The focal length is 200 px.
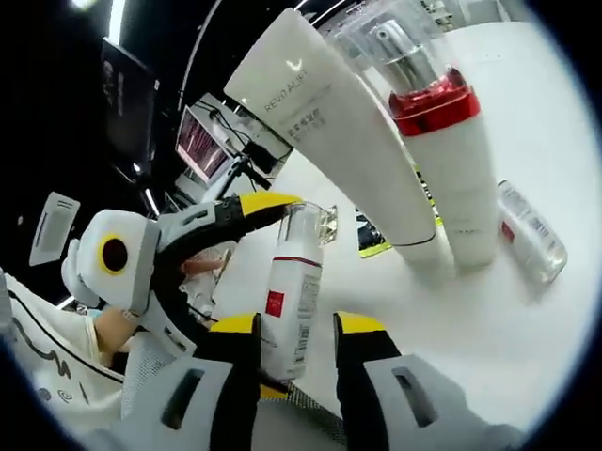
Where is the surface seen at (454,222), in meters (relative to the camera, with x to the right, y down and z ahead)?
(0.083, -0.002, 0.082)

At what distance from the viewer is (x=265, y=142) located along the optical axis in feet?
11.11

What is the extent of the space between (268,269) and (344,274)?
0.16 metres

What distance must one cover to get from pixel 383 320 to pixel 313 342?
0.253ft

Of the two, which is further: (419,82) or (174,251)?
(174,251)

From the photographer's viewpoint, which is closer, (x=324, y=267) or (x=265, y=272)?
(x=324, y=267)

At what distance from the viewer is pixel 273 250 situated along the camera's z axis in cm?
35.1

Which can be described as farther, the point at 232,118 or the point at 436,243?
the point at 232,118

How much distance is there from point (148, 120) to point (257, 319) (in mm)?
654

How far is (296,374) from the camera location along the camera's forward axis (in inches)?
3.93

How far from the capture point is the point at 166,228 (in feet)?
0.47

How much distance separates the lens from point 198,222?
0.14m

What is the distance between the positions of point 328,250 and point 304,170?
272mm

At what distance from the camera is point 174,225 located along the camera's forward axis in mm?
146

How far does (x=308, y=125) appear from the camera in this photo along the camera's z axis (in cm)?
8.5

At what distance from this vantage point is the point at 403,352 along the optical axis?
111 millimetres

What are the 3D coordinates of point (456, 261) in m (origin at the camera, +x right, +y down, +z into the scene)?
(0.122, 0.028, 0.116)

